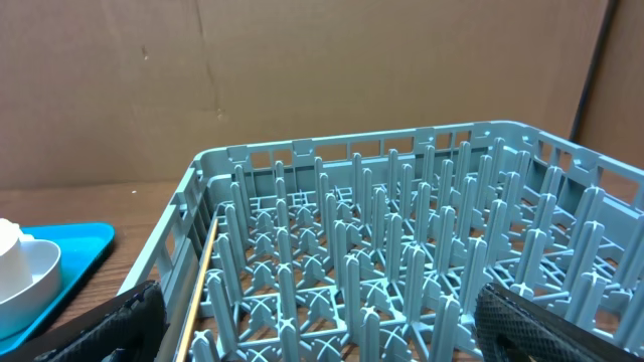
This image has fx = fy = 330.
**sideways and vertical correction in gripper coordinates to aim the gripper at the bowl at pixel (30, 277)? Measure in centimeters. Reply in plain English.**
Move the gripper 30.7cm to the left and 16.5cm down.

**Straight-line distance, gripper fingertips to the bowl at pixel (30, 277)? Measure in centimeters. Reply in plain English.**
Around 39.9cm to the bowl at pixel (30, 277).

